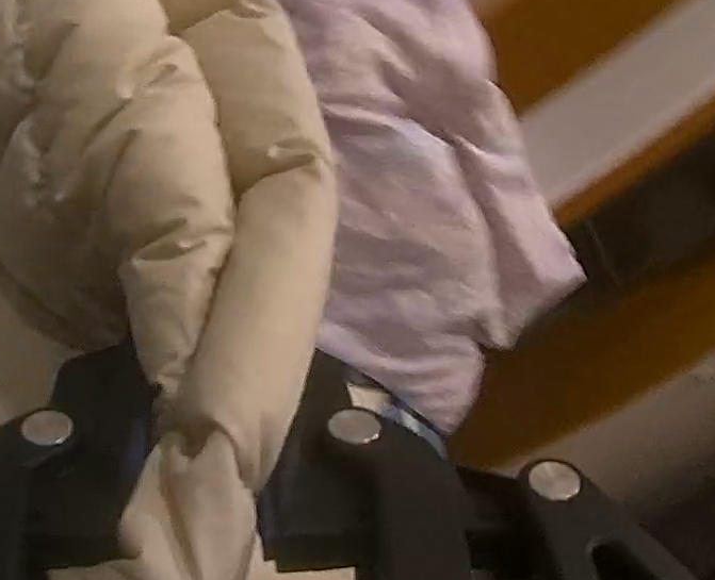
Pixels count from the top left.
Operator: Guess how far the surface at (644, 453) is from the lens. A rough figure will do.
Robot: 225 cm from the camera.
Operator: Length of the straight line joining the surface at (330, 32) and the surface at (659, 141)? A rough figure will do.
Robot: Around 61 cm.
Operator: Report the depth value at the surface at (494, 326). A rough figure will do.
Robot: Roughly 88 cm from the viewpoint.
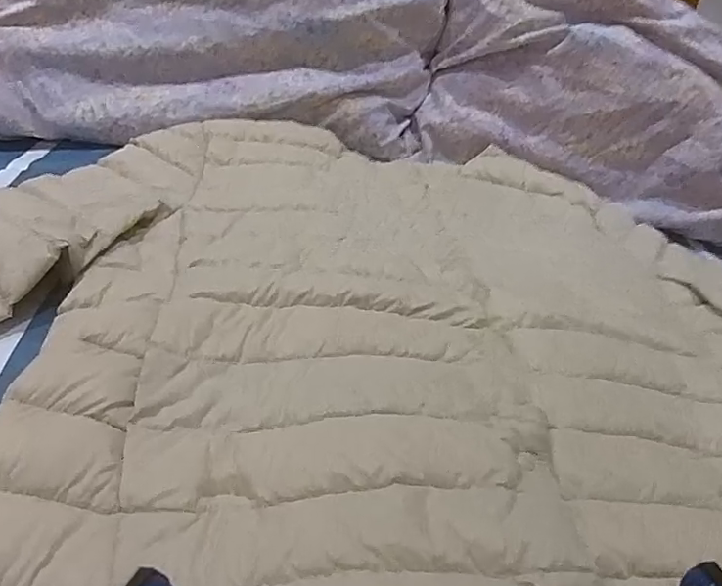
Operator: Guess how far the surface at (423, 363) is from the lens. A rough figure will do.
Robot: 32 cm from the camera.
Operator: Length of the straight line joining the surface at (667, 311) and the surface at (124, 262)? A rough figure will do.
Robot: Around 42 cm.
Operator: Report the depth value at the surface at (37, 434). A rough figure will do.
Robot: Roughly 23 cm from the viewpoint.
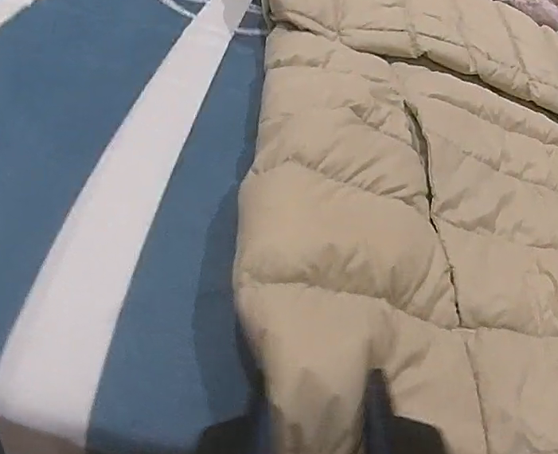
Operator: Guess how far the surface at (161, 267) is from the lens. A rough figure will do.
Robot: 14 cm from the camera.
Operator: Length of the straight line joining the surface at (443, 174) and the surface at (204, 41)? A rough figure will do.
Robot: Around 15 cm.
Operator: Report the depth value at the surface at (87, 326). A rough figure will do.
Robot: Roughly 12 cm from the viewpoint.
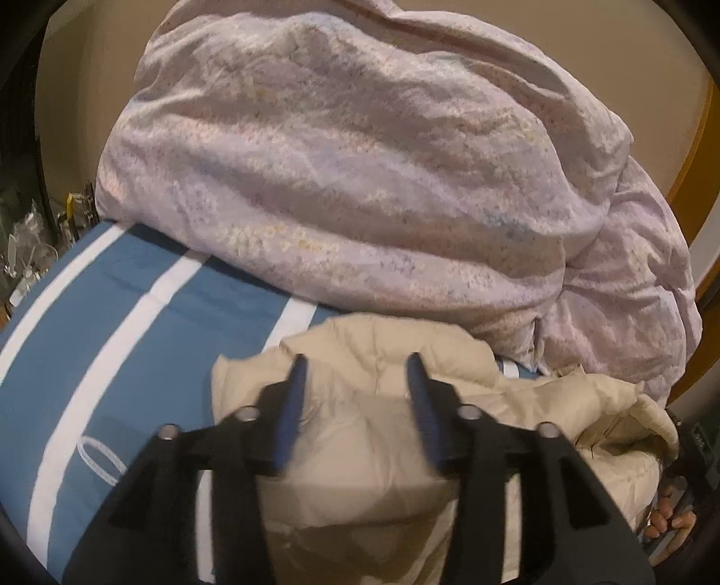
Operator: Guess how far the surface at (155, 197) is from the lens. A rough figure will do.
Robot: 21 cm from the camera.
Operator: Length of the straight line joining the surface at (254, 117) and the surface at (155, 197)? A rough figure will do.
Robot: Around 13 cm.
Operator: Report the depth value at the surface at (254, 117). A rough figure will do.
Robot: Roughly 20 cm from the viewpoint.
